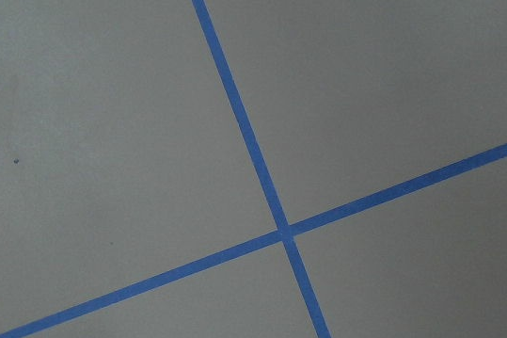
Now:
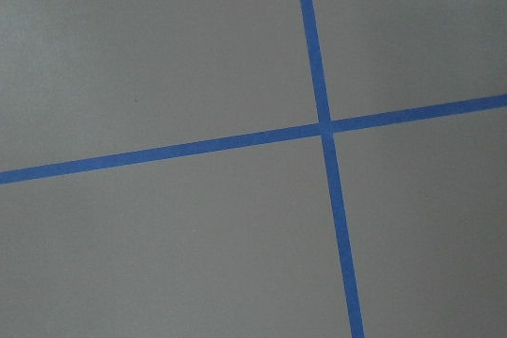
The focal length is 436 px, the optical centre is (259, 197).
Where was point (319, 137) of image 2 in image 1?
[281, 243]
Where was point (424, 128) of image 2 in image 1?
[379, 214]
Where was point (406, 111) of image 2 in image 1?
[358, 202]
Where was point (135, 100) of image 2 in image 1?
[112, 242]
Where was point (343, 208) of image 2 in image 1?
[318, 305]
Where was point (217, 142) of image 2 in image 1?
[190, 266]
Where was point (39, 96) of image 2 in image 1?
[31, 255]
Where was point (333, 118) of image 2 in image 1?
[290, 222]
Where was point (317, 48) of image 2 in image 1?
[262, 161]
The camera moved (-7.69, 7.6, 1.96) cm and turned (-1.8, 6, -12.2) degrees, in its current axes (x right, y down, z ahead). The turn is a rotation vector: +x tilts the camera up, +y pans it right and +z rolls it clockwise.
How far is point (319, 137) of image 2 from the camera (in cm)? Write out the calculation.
In image 1: (281, 243)
Lens distortion: small
Corrected for the turn = (281, 243) rotated by (1.8, -6, 12.2) degrees = (227, 228)
Shift in x = 227 - 319 = -92 px
Pixels from centre = 227 - 259 = -32 px
Depth = (focal length × move right - pixels from centre × move ahead) / shift = (436 × (-7.69) - (-32) × 1.96) / (-92) = (-3352.84 - (-62.72)) / (-92) = -3290.12 / (-92) = 35.8 cm
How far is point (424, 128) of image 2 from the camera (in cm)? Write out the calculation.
In image 1: (379, 214)
Lens distortion: small
Corrected for the turn = (379, 214) rotated by (1.8, -6, 12.2) degrees = (327, 220)
Shift in x = 327 - 424 = -97 px
Pixels from centre = 327 - 259 = 68 px
Depth = (focal length × move right - pixels from centre × move ahead) / shift = (436 × (-7.69) - 68 × 1.96) / (-97) = (-3352.84 - 133.28) / (-97) = -3486.12 / (-97) = 35.9 cm
